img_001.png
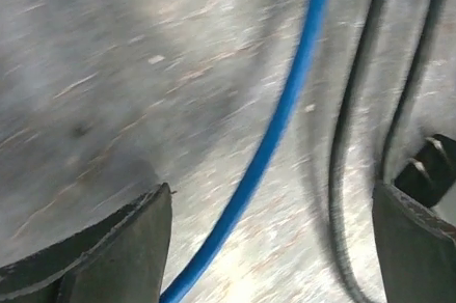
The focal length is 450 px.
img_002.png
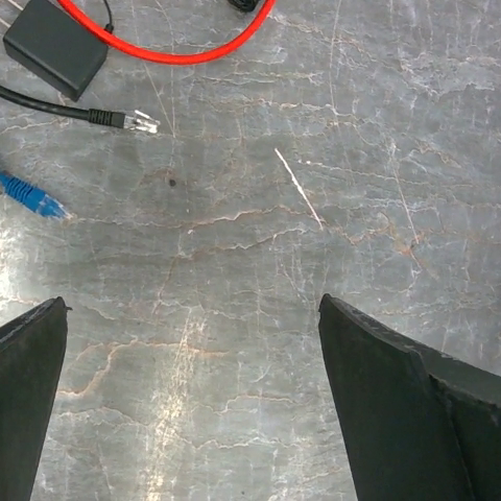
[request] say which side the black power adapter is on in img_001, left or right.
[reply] right
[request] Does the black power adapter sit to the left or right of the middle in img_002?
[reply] left
